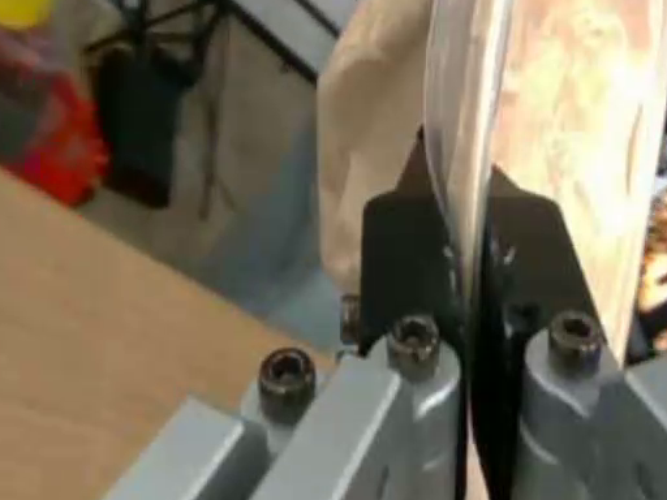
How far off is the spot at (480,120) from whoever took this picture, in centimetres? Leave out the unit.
11.4

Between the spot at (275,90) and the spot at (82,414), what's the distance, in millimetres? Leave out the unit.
2230

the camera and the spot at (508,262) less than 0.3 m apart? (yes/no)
yes

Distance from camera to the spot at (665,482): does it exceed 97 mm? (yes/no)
no

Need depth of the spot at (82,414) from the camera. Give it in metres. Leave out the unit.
0.485

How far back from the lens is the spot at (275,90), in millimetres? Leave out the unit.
2635

